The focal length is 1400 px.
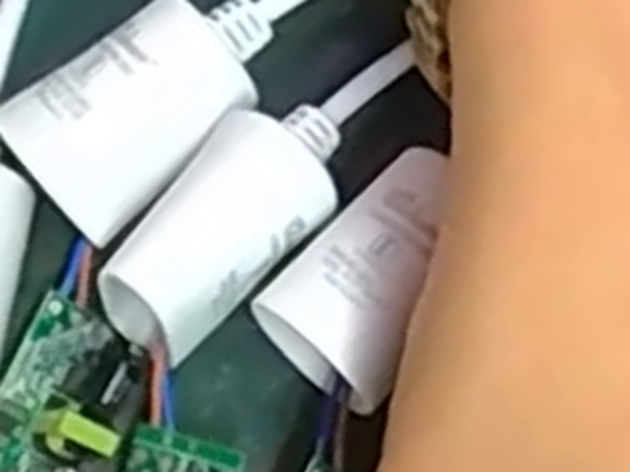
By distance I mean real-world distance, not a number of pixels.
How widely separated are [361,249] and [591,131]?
59mm

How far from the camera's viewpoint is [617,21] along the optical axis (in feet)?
0.654

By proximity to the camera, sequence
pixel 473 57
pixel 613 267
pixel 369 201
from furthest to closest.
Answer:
pixel 369 201
pixel 473 57
pixel 613 267

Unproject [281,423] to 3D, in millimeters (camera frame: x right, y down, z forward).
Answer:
(-6, 35, 260)

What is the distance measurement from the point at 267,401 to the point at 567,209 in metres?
0.093

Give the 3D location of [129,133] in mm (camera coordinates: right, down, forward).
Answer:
(-34, -19, 259)

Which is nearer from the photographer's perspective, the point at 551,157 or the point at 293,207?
the point at 551,157

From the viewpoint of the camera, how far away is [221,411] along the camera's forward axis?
0.261 meters

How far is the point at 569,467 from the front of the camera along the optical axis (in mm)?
182

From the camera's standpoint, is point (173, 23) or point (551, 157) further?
point (173, 23)

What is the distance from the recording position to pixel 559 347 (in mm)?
184

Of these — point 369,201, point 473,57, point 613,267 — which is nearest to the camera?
point 613,267

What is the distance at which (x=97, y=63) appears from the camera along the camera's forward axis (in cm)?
26.1

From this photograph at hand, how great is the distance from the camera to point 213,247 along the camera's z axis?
24.2 cm

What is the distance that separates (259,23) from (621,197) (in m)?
0.105

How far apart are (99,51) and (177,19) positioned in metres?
0.015

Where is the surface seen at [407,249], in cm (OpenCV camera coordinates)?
(1.6, 0.2, 24.1)

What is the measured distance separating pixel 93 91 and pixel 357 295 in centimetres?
6.3

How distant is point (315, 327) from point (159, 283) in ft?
0.090

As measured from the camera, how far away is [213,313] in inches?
9.80

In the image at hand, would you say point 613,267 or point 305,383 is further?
point 305,383

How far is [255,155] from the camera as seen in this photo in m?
0.252

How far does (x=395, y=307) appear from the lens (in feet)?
0.781
